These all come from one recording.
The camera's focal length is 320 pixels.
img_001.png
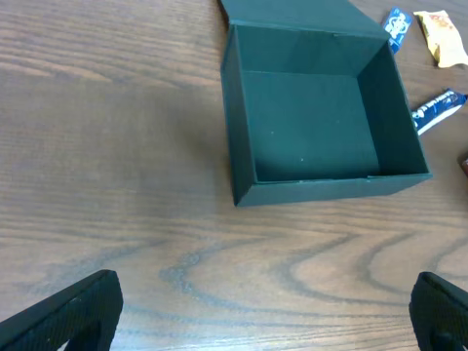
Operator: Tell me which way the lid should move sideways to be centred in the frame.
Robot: left
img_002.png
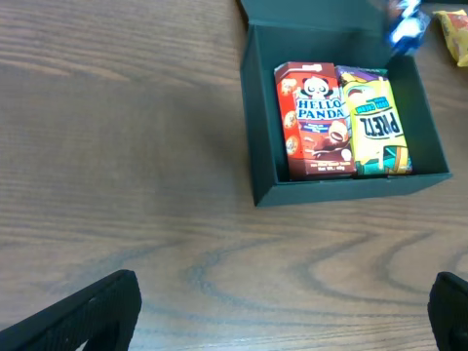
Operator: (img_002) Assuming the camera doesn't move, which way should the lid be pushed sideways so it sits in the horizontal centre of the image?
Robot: left
